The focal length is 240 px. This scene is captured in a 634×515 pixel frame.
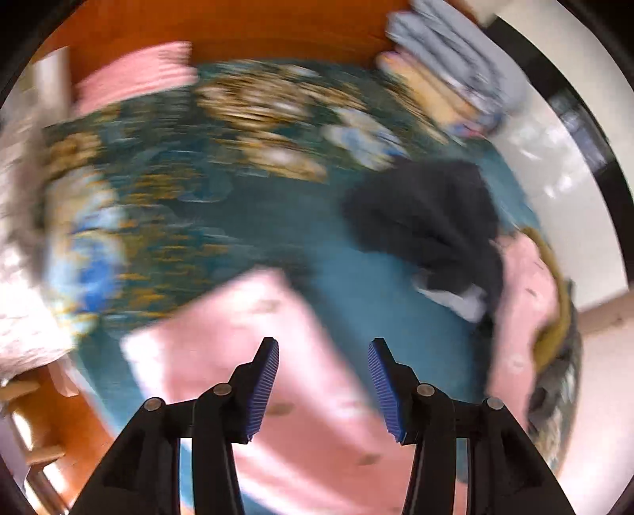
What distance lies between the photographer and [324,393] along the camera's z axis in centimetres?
21.5

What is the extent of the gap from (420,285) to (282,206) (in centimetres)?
22.5

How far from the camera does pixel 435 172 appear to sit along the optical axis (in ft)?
1.140

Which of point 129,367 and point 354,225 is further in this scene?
point 354,225

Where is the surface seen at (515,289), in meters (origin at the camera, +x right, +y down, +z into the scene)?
(0.315, 0.020, 0.300)

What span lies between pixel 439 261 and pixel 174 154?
1.256 ft

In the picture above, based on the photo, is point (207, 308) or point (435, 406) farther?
point (207, 308)

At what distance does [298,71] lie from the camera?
0.456 meters

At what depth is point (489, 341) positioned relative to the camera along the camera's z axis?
34.0 cm

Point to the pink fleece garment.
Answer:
[253,349]

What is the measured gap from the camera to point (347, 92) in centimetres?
49.4

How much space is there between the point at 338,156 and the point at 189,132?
0.823 feet

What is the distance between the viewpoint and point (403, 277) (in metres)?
0.339

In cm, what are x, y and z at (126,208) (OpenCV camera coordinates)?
(-22.0, -7.9, 20.4)

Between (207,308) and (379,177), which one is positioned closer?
(207,308)

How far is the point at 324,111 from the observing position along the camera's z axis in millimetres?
422

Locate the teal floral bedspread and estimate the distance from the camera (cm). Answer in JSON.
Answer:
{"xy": [253, 214], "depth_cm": 27.7}

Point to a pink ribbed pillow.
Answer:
[134, 79]

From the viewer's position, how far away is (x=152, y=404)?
61mm

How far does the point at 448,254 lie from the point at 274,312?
0.226 meters
